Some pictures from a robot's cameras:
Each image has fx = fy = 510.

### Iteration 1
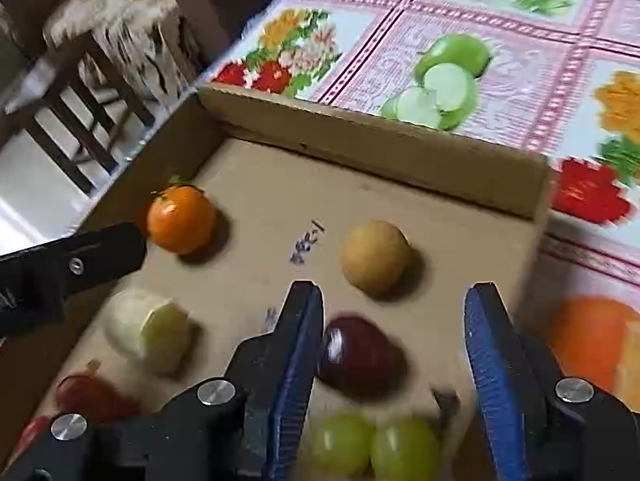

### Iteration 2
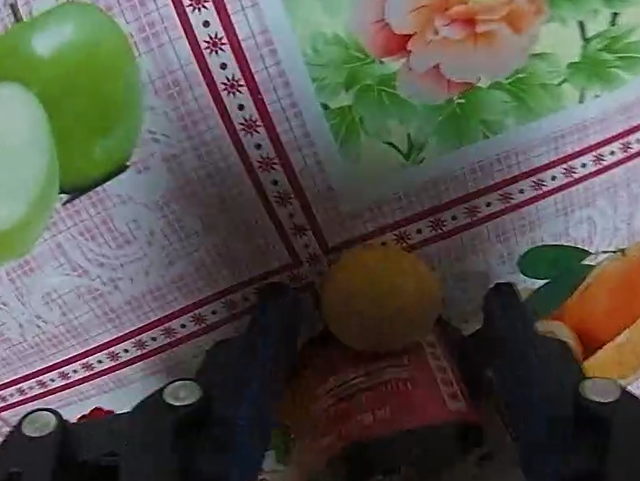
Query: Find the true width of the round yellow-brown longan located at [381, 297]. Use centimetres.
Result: 3
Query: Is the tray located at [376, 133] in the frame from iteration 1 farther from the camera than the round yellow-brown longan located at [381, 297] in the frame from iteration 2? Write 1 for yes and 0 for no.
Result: 1
